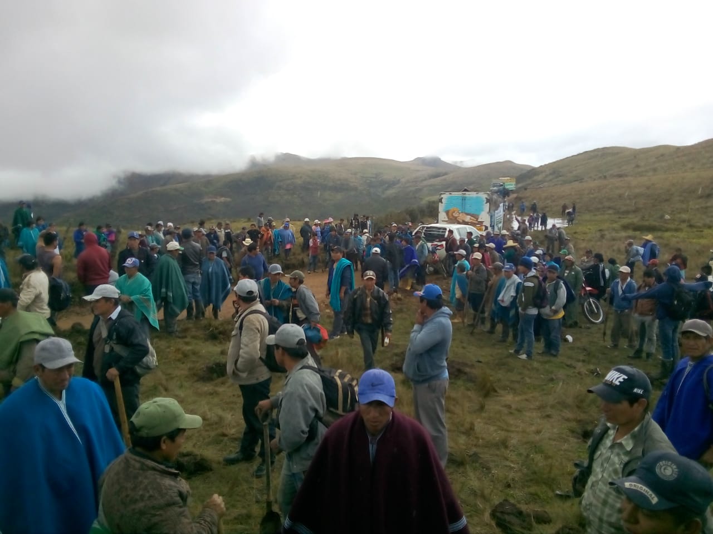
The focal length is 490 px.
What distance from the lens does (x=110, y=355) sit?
4.38 meters

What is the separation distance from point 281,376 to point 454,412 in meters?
2.79

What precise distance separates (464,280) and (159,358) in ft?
22.7

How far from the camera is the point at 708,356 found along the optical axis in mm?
3689

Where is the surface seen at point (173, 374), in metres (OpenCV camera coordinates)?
(-3.02, 1.78, 8.05)

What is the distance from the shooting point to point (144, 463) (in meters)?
2.31

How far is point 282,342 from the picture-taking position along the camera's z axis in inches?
135

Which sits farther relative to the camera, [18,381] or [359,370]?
[359,370]

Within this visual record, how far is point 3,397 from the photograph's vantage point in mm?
5648

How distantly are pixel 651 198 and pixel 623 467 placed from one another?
43652 mm

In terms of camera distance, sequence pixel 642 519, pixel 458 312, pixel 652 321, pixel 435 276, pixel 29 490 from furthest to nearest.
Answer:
pixel 435 276 → pixel 458 312 → pixel 652 321 → pixel 29 490 → pixel 642 519

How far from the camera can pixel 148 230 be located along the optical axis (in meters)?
13.7

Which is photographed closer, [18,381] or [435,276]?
[18,381]

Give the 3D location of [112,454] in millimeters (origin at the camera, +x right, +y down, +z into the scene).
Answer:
(-1564, 1204, 3121)

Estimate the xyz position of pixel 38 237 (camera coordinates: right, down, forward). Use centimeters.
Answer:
(-802, -74, 1228)

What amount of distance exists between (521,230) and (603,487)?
69.9 ft

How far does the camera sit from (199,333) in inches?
402

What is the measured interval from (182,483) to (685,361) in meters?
3.78

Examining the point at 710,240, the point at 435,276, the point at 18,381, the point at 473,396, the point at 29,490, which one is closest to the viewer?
the point at 29,490

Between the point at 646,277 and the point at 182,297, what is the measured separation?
28.9 feet

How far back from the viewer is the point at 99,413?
3.07 m

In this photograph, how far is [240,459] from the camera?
17.5 feet

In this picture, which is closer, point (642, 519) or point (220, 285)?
point (642, 519)
